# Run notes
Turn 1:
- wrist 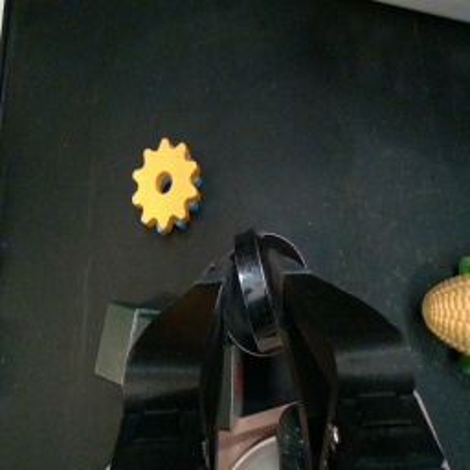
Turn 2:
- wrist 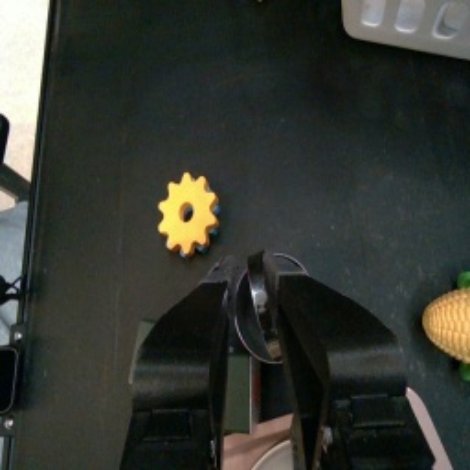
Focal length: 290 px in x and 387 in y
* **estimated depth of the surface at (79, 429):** 234 millimetres
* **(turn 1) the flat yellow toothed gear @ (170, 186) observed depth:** 225 millimetres
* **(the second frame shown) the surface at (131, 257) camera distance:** 258 millimetres
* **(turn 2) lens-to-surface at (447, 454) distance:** 173 millimetres
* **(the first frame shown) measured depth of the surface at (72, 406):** 206 millimetres
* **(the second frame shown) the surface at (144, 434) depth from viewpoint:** 68 millimetres
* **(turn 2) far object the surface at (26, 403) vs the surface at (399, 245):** the surface at (26, 403)
